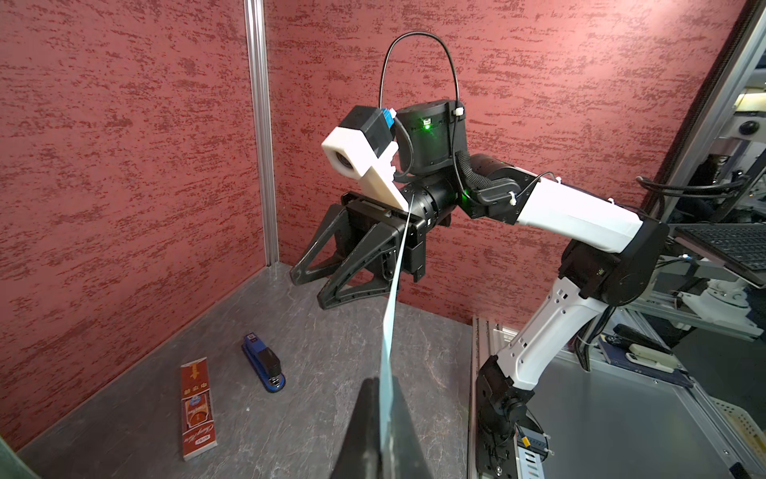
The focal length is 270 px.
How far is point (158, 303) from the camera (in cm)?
64.2
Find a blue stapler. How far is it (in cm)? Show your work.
Location: (264, 361)
Edges: (248, 334), (281, 388)
Apparent size = sqrt((281 - 248)**2 + (388 - 334)**2) = 63 px
Actual size ~ 14.6 cm
Distance from the camera = focal length * actual size / apparent size = 270 * 14.6 / 63 = 62.6 cm
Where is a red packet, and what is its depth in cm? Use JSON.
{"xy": [198, 428], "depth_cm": 48.4}
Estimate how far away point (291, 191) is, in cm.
89.5
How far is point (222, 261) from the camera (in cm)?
79.7
